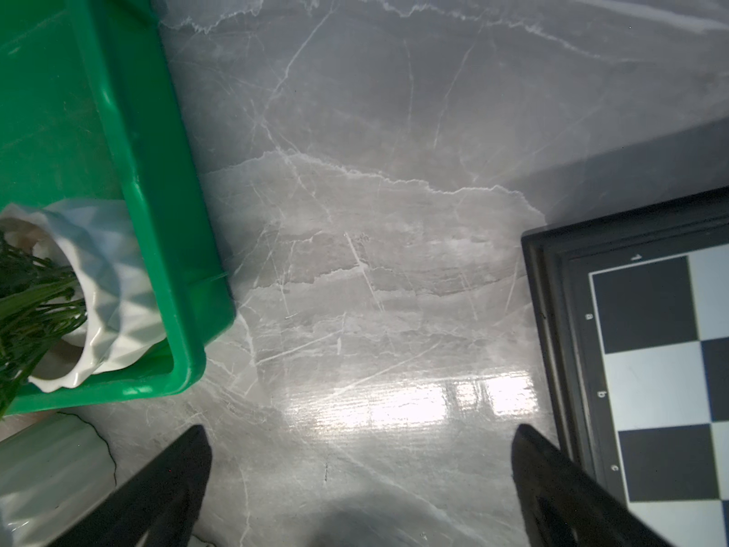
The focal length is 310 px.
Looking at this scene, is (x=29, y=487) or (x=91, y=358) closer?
(x=91, y=358)

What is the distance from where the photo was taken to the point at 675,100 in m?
0.148

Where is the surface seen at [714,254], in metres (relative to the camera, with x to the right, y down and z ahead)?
(0.141, -0.007, 0.125)

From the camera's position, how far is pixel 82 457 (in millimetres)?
254

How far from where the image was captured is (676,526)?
148mm

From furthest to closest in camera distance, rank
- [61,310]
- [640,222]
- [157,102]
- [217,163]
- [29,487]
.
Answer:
[29,487]
[217,163]
[157,102]
[61,310]
[640,222]

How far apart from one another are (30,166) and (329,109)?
0.804 ft

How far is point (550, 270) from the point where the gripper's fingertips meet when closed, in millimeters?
107

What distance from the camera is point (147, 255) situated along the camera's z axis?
0.492ft

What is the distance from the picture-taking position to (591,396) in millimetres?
145

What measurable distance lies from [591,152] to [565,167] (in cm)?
1.3

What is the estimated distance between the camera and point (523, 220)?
0.171 m

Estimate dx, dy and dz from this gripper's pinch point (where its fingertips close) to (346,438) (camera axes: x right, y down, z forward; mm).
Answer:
(-12, 60, 124)

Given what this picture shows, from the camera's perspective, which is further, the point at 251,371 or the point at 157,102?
the point at 251,371

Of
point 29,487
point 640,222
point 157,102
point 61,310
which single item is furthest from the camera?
point 29,487

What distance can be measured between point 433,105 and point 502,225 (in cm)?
7.3

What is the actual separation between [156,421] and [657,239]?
346 millimetres

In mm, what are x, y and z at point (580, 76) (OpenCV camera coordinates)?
(108, -92, 154)

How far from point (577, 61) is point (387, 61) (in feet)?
0.315

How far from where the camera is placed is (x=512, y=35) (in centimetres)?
15.6

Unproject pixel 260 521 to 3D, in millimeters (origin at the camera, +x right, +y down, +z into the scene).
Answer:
(-85, 187, 251)

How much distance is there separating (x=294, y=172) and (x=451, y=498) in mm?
228

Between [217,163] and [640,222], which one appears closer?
[640,222]

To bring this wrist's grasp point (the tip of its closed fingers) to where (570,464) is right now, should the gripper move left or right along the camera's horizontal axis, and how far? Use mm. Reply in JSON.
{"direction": "right", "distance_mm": 52}

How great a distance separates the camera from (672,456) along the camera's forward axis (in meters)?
0.142

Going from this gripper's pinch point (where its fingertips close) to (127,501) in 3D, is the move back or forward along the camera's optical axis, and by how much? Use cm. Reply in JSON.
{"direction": "back", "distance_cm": 3.1}

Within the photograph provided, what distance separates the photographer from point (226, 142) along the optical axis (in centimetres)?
19.8
